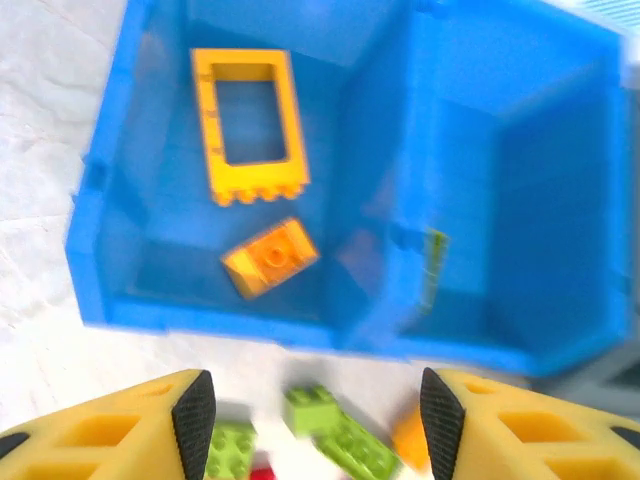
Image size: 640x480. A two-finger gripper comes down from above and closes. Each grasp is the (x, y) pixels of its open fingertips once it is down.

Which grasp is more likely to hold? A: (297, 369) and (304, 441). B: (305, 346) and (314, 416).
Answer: A

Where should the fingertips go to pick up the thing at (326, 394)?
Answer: [[302, 371], [310, 437]]

